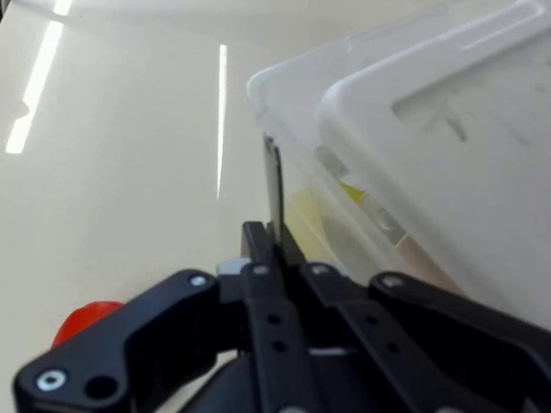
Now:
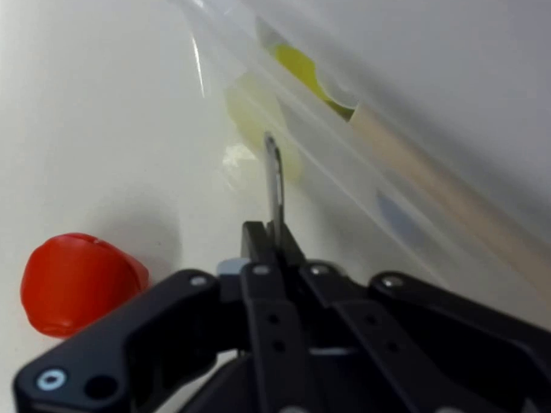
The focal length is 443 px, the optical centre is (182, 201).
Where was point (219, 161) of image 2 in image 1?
hidden
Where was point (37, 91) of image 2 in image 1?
[100, 164]
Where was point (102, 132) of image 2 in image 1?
[152, 212]
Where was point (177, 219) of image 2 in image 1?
hidden
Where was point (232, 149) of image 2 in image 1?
hidden
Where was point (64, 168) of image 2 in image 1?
[110, 237]
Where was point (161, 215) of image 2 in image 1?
hidden
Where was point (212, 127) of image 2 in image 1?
hidden
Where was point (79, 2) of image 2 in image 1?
[153, 97]
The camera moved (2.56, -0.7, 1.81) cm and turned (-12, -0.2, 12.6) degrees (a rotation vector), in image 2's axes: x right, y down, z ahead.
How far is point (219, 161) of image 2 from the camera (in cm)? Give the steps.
Match in image 1: hidden, so can't triangulate
Estimated depth ≈ 25.8 cm
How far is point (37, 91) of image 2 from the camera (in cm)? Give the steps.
Match in image 1: (100, 164)
Lens distortion: small
With the camera's turn undone = (100, 164) rotated by (12, 0.2, -12.6) degrees = (82, 88)
Parallax in x = 82 - 37 = 45 px
Pixels from centre = 82 - 182 = -100 px
Depth = (focal length * move right - pixels from centre * move ahead) / parallax = (443 * 2.56 - (-100) * 1.81) / 45 = (1134.08 - (-181)) / 45 = 1315.08 / 45 = 29.2 cm
